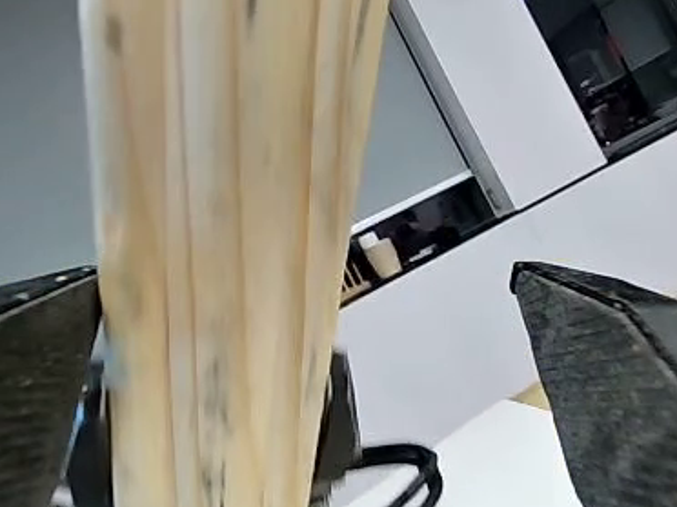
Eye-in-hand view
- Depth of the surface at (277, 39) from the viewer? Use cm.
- That's 8.6 cm.
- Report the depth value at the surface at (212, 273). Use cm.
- It's 9.2 cm away.
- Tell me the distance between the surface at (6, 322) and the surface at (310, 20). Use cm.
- The distance is about 6.0 cm.
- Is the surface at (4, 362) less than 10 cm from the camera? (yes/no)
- Yes
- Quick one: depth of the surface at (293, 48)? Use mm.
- Approximately 86 mm.
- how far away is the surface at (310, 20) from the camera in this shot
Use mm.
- The depth is 84 mm.
